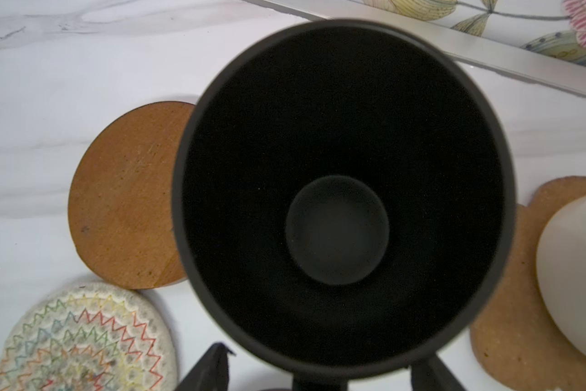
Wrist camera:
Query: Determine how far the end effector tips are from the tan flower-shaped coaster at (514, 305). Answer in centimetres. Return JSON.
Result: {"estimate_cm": 12.4}
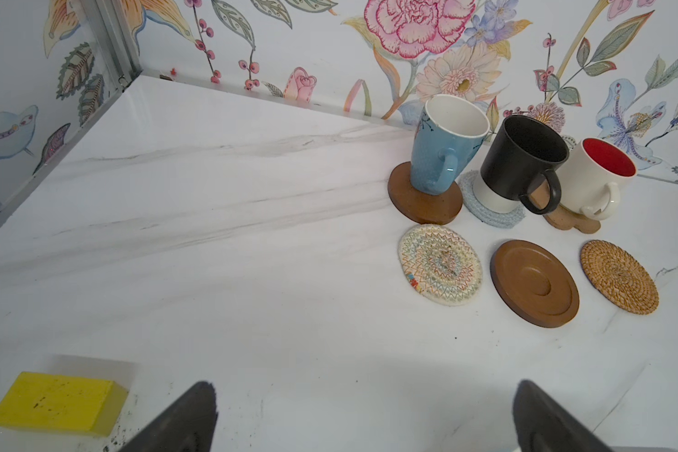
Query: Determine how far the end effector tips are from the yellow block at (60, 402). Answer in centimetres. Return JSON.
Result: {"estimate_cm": 23.9}
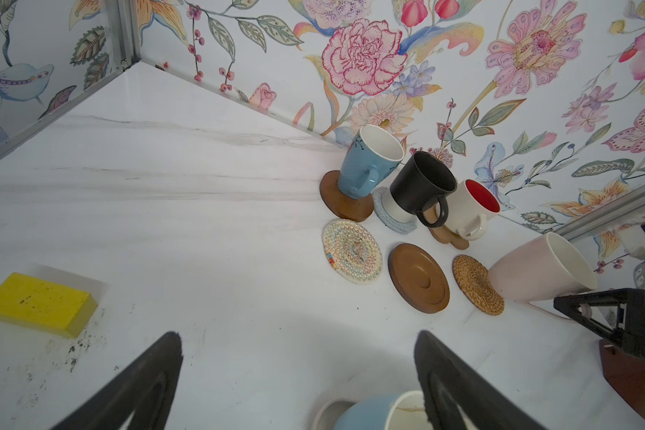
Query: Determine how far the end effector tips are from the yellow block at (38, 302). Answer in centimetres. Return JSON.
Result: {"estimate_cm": 23.1}
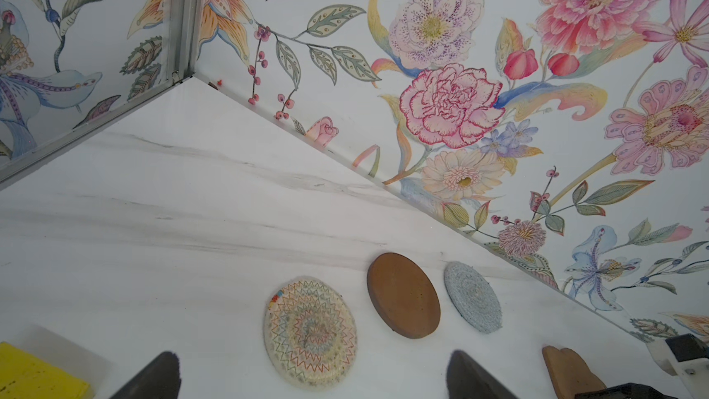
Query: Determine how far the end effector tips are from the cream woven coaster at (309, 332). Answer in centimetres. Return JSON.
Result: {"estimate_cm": 20.3}
